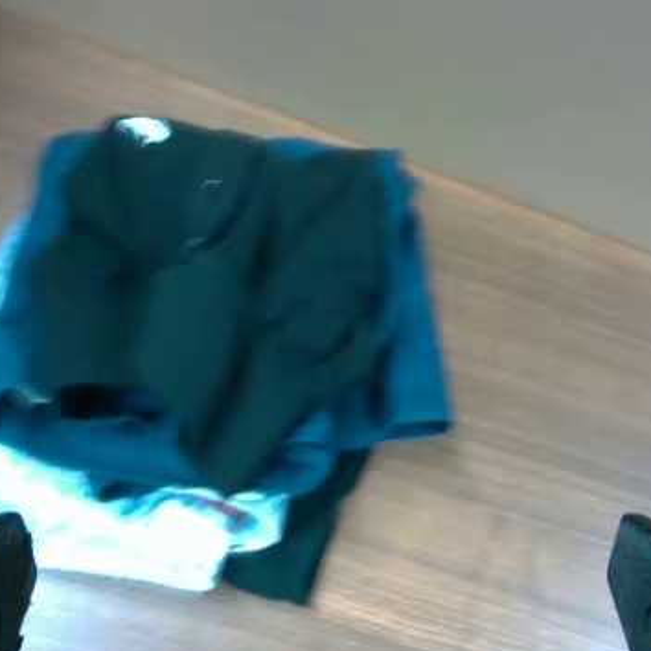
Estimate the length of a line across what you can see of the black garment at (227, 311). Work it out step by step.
True span ≈ 19.9 cm
Endpoints: (12, 277), (371, 334)
Apparent span = √((371 − 12)² + (334 − 277)²) = 363 px
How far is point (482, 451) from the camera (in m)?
0.447
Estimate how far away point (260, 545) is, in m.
0.360
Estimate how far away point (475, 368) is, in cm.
47.4
